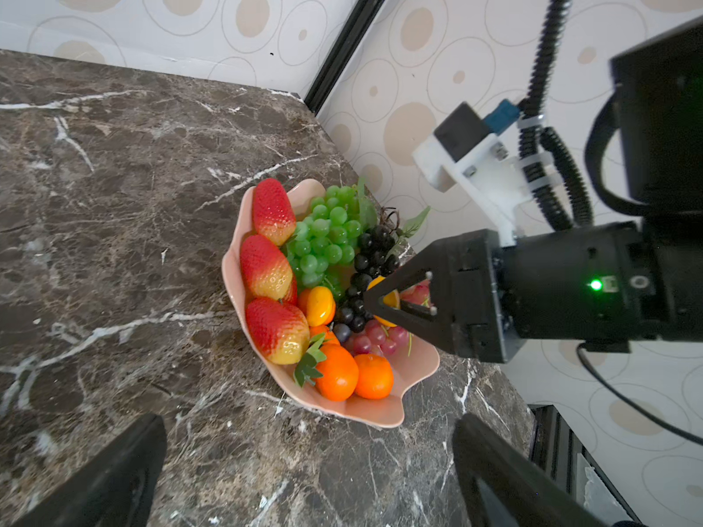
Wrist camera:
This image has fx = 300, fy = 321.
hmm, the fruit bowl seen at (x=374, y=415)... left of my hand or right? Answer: Right
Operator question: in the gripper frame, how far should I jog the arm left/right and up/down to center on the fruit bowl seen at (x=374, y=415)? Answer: 56 mm right and 127 mm down
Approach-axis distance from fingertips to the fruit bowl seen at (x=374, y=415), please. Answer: Approximately 103 mm
